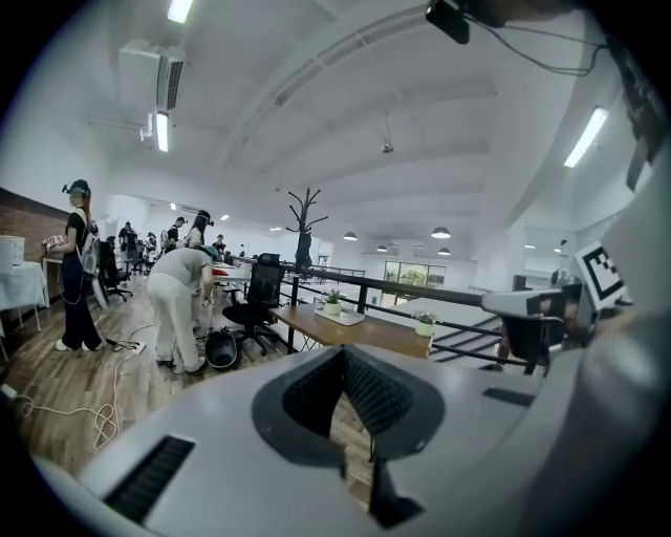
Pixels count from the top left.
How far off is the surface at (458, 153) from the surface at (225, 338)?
483.5cm
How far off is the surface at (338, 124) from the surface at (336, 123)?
4.3cm
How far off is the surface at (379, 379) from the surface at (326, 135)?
367.9cm
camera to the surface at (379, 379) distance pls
7.0cm
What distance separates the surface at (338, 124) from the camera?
227.5cm
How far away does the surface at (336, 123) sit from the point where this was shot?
225.4cm
